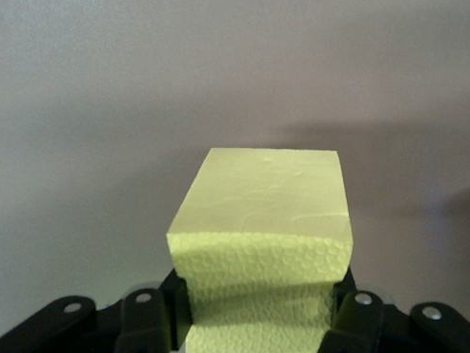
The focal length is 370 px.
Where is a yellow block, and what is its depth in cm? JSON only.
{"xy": [259, 235], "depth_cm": 11.6}
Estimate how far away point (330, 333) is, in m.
0.092
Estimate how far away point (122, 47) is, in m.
0.210
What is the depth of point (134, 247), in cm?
26.3
